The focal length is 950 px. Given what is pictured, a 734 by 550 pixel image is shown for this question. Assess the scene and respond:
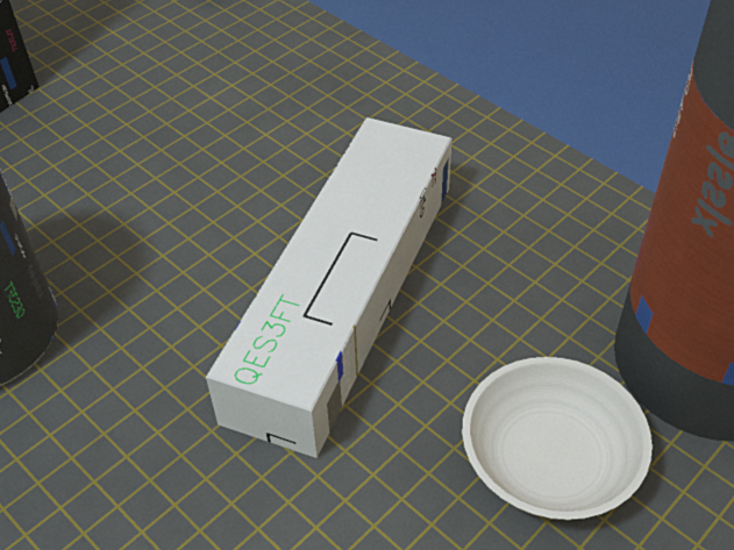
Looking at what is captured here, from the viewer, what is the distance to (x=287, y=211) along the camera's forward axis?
50.1 centimetres

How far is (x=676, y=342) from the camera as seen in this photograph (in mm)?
375

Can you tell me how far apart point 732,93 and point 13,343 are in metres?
0.31

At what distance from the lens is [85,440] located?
0.41 metres

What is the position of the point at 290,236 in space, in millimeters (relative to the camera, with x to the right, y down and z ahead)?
(-40, -20, 489)

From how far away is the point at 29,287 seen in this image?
414 mm

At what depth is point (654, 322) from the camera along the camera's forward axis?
1.256ft

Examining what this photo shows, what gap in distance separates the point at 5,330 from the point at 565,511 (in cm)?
24.6

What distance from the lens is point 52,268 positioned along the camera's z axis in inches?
18.81

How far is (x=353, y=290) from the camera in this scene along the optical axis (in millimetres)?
415

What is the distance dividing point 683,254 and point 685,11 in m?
1.84

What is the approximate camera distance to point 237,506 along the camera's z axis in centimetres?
38.8

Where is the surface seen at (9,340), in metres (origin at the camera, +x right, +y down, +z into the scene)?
(-0.154, 0.028, 0.413)

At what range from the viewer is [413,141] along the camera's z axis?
18.90 inches

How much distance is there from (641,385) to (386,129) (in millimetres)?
182

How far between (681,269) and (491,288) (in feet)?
0.41

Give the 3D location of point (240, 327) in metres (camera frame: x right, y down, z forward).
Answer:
(-0.054, 0.022, 0.403)

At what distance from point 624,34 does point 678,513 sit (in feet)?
5.67
